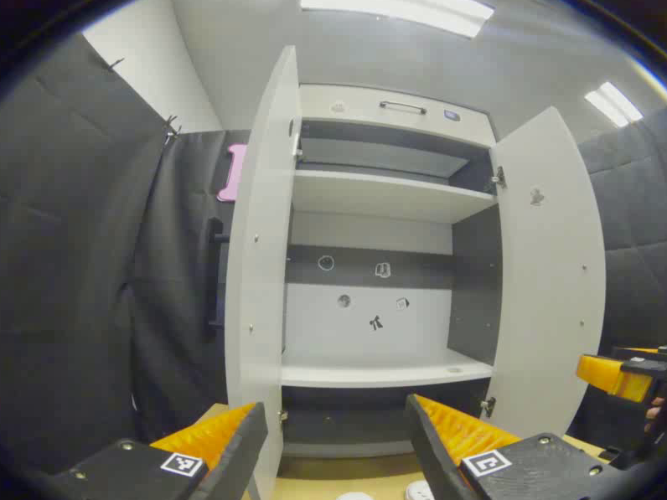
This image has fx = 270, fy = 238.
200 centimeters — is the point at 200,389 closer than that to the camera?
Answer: Yes.
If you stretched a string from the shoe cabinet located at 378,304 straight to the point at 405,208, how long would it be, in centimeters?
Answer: 32.2 centimeters.
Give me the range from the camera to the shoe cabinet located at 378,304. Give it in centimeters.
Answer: 75.5 centimeters.
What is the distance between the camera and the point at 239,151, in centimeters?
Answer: 104.9 centimeters.
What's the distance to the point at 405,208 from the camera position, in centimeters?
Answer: 71.0 centimeters.
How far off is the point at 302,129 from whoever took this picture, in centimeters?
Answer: 62.2 centimeters.
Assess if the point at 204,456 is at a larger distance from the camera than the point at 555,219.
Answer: No.
